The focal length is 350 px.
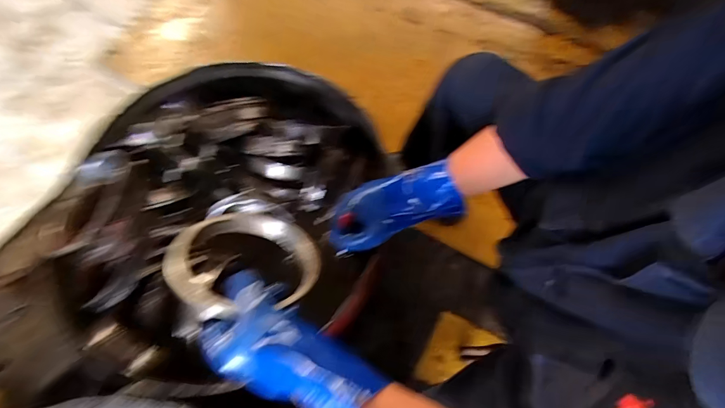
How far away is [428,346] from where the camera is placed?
866 mm

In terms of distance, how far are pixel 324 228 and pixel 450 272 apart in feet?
1.477

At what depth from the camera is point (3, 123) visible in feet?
3.807

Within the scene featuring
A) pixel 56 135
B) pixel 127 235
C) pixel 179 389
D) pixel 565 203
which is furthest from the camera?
pixel 56 135

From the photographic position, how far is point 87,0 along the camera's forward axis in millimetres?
1379

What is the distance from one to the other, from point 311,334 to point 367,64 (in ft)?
3.477

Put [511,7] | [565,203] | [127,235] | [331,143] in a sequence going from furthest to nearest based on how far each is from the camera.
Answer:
[511,7] → [331,143] → [127,235] → [565,203]

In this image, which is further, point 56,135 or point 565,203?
point 56,135

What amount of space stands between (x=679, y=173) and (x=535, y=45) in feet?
4.056

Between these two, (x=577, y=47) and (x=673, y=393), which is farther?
(x=577, y=47)

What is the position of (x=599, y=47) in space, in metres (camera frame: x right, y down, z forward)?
(0.814, -0.539, 1.213)

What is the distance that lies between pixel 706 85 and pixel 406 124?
37.94 inches

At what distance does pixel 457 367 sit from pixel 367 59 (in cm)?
100.1

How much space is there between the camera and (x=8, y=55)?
4.227 ft

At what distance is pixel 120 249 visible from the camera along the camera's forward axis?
0.562 m

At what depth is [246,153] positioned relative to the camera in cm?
67.8

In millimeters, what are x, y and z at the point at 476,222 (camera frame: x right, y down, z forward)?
(295, 47, 909)

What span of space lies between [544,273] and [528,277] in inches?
0.92

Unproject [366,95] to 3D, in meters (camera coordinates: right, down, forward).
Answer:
(0.015, -0.381, 1.243)

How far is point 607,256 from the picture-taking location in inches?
10.62

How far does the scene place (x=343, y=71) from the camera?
1.236m

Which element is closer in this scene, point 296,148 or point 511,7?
point 296,148

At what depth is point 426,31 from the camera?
134.3 cm
